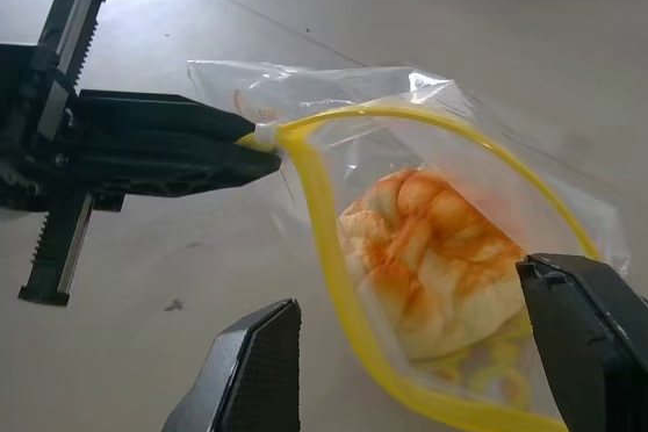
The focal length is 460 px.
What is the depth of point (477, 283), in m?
0.184
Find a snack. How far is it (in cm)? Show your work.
Location: (422, 250)
Opposite edges: (374, 183), (489, 334)
Apparent size = √((489 − 374)² + (334 − 183)²) = 190 px
True size ≈ 8.1 cm
Depth = focal length × true size ÷ apparent size = 460 × 8.1 ÷ 190 = 19.6 cm
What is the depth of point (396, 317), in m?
0.174
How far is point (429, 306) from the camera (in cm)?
17.8
